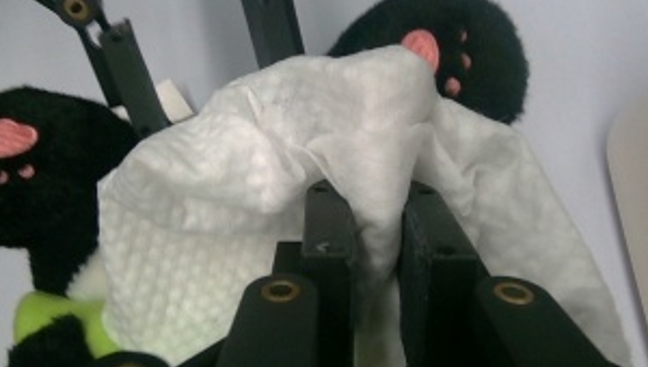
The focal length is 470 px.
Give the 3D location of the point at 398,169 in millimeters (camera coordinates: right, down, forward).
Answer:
(14, -3, 88)

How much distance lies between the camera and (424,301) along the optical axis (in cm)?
7.3

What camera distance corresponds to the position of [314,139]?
9.4cm

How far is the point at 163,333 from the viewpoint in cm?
9.7

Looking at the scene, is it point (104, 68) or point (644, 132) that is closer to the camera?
point (104, 68)

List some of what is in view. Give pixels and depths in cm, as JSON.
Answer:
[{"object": "crumpled white wipe", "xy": [221, 191], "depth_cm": 9.4}]

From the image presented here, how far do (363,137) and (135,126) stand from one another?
0.262ft

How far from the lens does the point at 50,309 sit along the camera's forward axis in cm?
12.1

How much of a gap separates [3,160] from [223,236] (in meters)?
0.062

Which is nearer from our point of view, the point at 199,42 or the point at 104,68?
the point at 104,68

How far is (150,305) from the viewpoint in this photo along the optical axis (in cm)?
9.7

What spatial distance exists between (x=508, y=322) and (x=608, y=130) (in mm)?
221

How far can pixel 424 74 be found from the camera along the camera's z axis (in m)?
0.094

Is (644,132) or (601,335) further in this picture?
(644,132)

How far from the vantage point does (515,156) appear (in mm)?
104

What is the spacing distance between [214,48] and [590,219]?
0.694ft

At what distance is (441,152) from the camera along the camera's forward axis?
9.8cm

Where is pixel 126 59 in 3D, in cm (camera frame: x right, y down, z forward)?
(-5.5, -3.4, 12.9)
